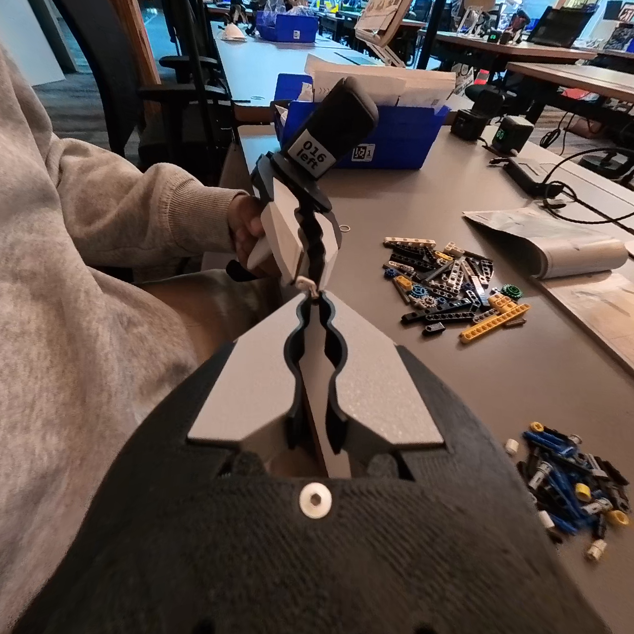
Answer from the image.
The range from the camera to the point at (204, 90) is 68.1 centimetres.
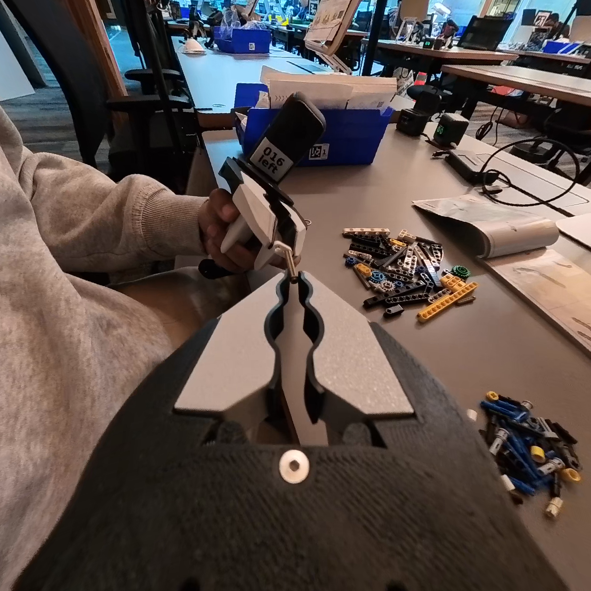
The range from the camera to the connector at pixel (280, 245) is 16.2 centimetres.
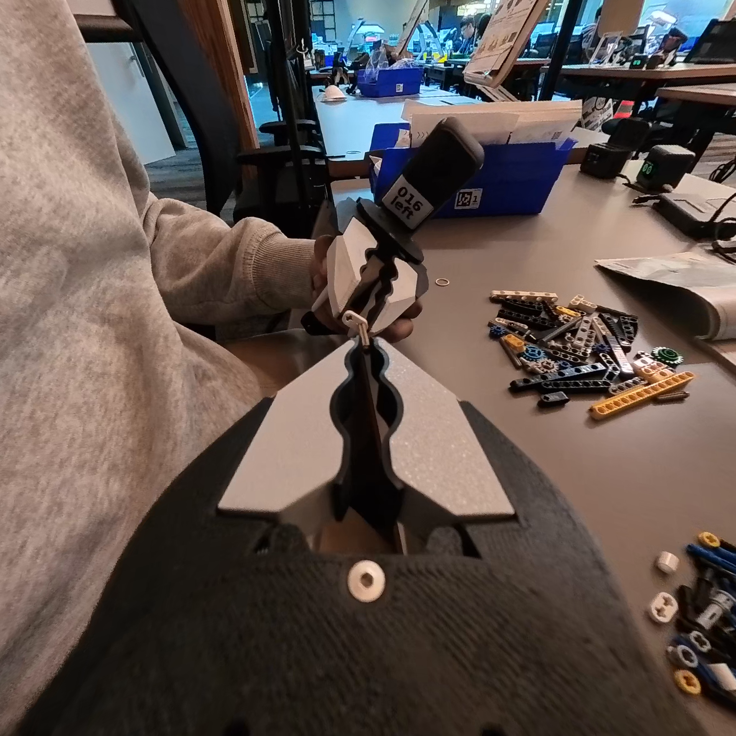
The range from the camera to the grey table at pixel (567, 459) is 21.4 centimetres.
